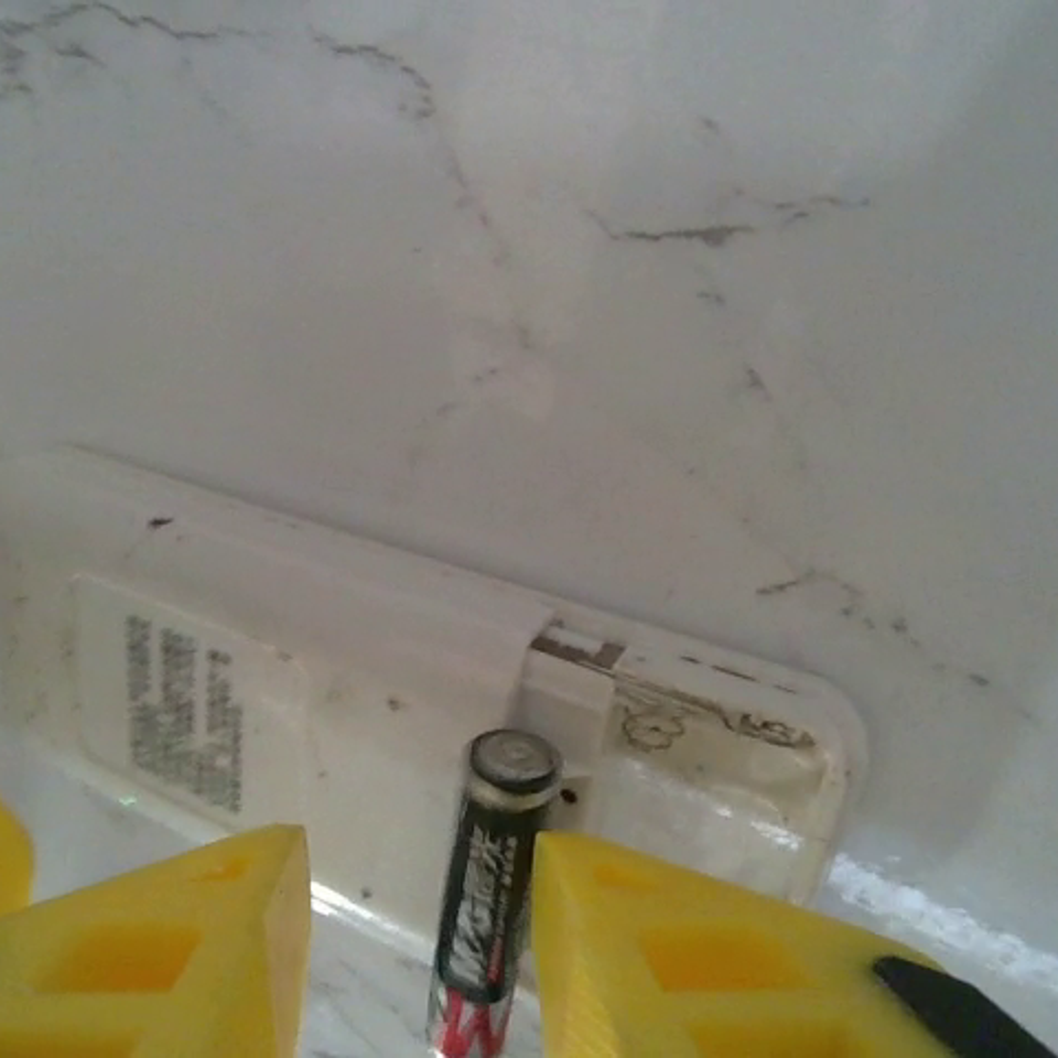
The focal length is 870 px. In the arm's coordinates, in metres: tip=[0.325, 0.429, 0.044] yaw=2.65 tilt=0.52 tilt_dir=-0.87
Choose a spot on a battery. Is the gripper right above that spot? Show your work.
Battery: pixel (488, 882)
Going straight down, the gripper lands at: (435, 855)
Offset right in the picture ~ 0.007 m
Offset up in the picture ~ -0.001 m
Picture right, in the arm's axes = (cos(yaw), sin(yaw)) = (cos(2.65), sin(2.65)) = (-0.882, 0.472)
Picture up, in the arm's axes = (-sin(yaw), cos(yaw)) = (-0.472, -0.882)
Move = offset right * picture right + offset up * picture up = 0.007 * (-0.882, 0.472) + (-0.001) * (-0.472, -0.882) = (-0.006, 0.004) m
New position = tip + move = (0.325, 0.429) + (-0.006, 0.004) = (0.319, 0.433) m
Distance to move = sqrt((-0.006)**2 + 0.004**2) = 0.007 m
Lined up (within 0.02 m)? 0.007 < 0.02, so yes
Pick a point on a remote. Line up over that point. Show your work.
Remote: pixel (327, 664)
Going straight down, the gripper lands at: (435, 855)
Offset right in the picture ~ -0.019 m
Offset up in the picture ~ 0.017 m
Picture right, in the arm's axes = (cos(yaw), sin(yaw)) = (cos(2.65), sin(2.65)) = (-0.882, 0.472)
Picture up, in the arm's axes = (-sin(yaw), cos(yaw)) = (-0.472, -0.882)
Move = offset right * picture right + offset up * picture up = -0.019 * (-0.882, 0.472) + 0.017 * (-0.472, -0.882) = (0.009, -0.024) m
New position = tip + move = (0.325, 0.429) + (0.009, -0.024) = (0.334, 0.405) m
Distance to move = sqrt(0.009**2 + (-0.024)**2) = 0.026 m
Lined up before the move (within 0.02 m)? 0.026 >= 0.02, so no
